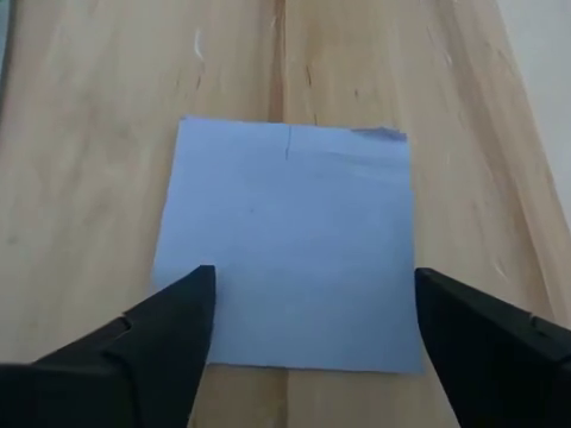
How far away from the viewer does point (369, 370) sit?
106 millimetres

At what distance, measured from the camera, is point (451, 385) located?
0.087 m

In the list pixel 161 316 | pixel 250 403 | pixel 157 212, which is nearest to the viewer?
pixel 161 316

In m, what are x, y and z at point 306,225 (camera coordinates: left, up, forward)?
(-0.006, -0.004, 0.120)

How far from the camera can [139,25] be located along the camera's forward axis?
15.9 centimetres

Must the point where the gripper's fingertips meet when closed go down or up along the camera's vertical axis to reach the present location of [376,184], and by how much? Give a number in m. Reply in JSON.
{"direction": "up", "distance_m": 0.029}

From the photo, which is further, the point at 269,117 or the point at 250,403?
the point at 269,117

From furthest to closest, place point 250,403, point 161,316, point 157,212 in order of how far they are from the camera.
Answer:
1. point 157,212
2. point 250,403
3. point 161,316

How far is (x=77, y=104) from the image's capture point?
0.467 ft

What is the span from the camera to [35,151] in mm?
133

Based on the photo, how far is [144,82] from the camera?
0.483ft

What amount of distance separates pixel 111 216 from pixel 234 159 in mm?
44

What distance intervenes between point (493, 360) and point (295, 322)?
5.2cm

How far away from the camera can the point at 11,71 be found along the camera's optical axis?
147 millimetres

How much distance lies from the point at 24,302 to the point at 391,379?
0.359 feet

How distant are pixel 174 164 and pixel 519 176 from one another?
12.0cm

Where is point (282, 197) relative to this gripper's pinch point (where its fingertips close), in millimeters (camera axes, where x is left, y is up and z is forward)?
(11, 25, 14)

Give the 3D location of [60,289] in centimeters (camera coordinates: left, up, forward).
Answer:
(6.8, -2.3, 11.5)

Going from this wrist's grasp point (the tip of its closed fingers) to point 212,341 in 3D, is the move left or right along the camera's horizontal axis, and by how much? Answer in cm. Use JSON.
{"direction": "left", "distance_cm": 3.0}

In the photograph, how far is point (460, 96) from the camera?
149 millimetres

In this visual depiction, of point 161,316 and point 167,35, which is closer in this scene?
point 161,316

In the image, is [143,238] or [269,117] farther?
[269,117]

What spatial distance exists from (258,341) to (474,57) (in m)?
0.140

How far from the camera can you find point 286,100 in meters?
0.146

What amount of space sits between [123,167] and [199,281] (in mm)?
62

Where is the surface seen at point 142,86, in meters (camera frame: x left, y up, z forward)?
(0.055, 0.049, 0.146)

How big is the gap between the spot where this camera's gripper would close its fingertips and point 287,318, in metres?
0.014
